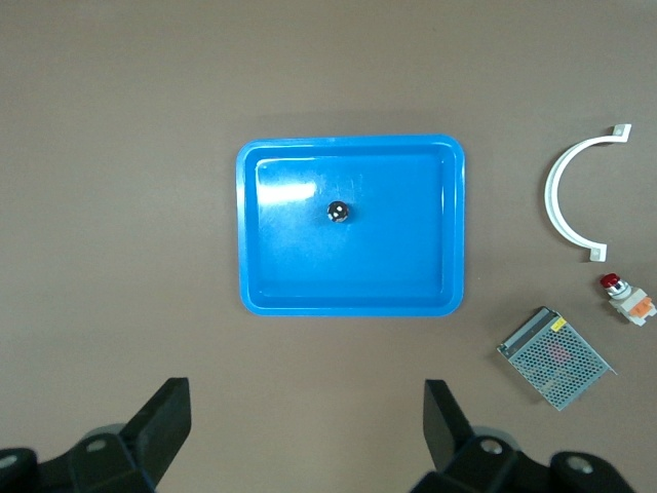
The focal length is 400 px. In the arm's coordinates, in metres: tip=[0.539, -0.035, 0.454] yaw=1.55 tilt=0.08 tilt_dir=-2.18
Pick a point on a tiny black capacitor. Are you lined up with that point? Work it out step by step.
Tiny black capacitor: pixel (337, 212)
Going straight down, the gripper lands at: (344, 277)
Error right in the image: about -0.008 m
Error up in the image: about 0.099 m
Image right, in the arm's axes = (cos(yaw), sin(yaw)) = (cos(1.55), sin(1.55)) = (0.021, 1.000)
Image up, in the arm's axes = (-sin(yaw), cos(yaw)) = (-1.000, 0.021)
Move = error right * image right + error up * image up = -0.008 * (0.021, 1.000) + 0.099 * (-1.000, 0.021) = (-0.099, -0.006) m
New position = tip + move = (0.539, -0.035) + (-0.099, -0.006) = (0.440, -0.041) m
Distance to move = sqrt((-0.099)^2 + (-0.006)^2) = 0.099 m
Lined up (within 0.02 m)? 0.099 >= 0.02, so no
